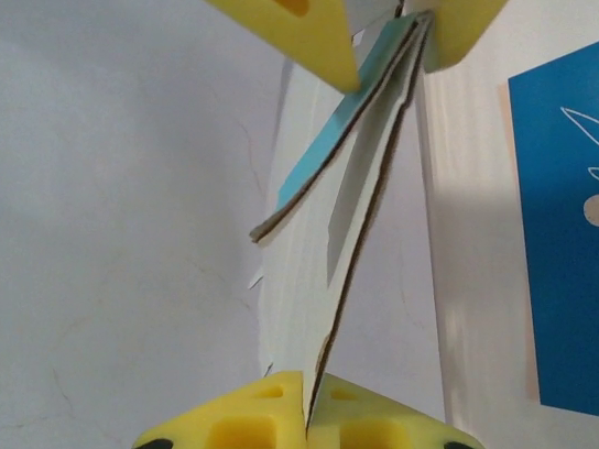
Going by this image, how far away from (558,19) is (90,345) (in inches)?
24.43

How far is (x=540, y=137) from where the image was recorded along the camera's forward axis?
1.757 feet

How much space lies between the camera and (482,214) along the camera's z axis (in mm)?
592

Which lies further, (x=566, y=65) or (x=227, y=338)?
(x=566, y=65)

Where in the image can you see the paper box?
(309,260)

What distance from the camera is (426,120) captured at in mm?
672

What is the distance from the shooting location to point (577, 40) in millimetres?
505

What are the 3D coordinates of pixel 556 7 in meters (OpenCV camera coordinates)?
(0.311, -0.263, 0.526)

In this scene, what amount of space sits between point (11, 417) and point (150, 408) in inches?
4.10

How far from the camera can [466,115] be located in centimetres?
61.9

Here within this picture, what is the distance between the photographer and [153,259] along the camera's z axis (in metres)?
0.397

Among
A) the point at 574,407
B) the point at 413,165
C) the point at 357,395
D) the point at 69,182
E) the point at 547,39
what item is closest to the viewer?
the point at 357,395

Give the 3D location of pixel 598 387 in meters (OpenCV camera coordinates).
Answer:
(0.334, 0.182, 0.472)

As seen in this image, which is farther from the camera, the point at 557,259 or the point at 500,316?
the point at 500,316

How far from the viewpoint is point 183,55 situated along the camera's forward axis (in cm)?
44.2

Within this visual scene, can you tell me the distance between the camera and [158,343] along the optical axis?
38.9cm

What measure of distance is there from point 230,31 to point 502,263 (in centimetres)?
44.2

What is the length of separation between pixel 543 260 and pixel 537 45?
0.268m
